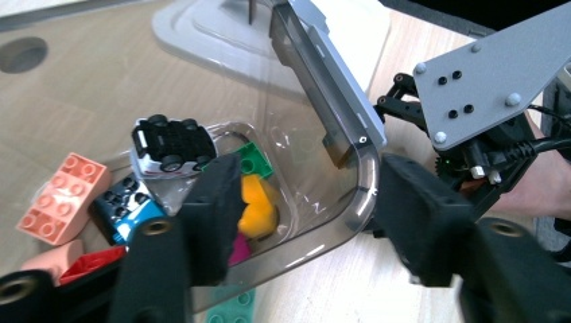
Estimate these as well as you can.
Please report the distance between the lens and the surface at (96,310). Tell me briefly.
61 millimetres, roughly.
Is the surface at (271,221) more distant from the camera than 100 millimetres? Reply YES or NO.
YES
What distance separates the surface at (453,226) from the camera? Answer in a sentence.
Its depth is about 70 millimetres.
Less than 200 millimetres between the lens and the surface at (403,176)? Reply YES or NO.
YES
